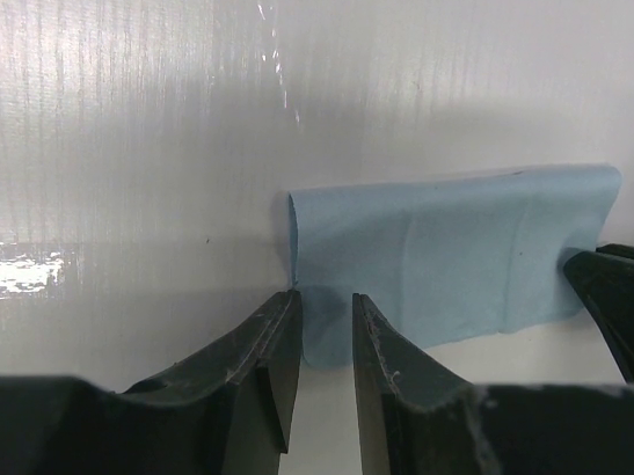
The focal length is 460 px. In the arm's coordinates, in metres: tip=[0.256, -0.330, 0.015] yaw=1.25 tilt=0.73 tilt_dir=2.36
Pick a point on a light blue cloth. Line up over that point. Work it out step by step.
Light blue cloth: at (459, 258)
Going straight down, the gripper lands at: (316, 294)
Error right in the picture ≈ 0.057 m
Error up in the picture ≈ 0.007 m
Picture right, in the arm's axes = (cos(yaw), sin(yaw)) = (cos(1.25), sin(1.25)) = (0.315, 0.949)
Picture up, in the arm's axes = (-sin(yaw), cos(yaw)) = (-0.949, 0.315)
Move = error right × picture right + error up × picture up = 0.057 × (0.315, 0.949) + 0.007 × (-0.949, 0.315) = (0.011, 0.056) m
Target = tip + move = (0.256, -0.330) + (0.011, 0.056) = (0.267, -0.274) m
Length of the move = √(0.011² + 0.056²) = 0.057 m
Lined up already (within 0.02 m)? 0.057 ≥ 0.02, so no
